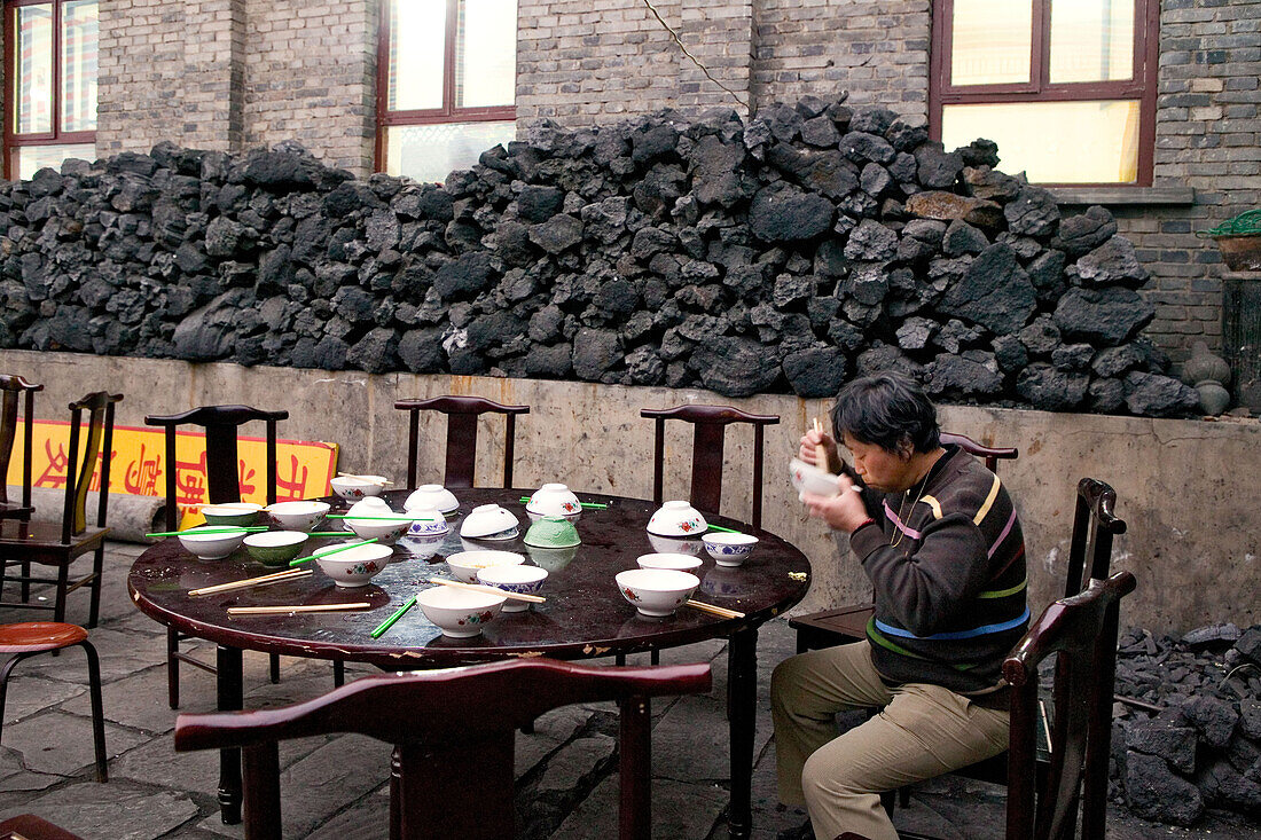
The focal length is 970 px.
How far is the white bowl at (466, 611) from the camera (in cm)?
199.4
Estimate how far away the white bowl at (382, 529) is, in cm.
269.3
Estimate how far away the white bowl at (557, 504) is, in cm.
300.6
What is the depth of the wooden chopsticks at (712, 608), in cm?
222.5
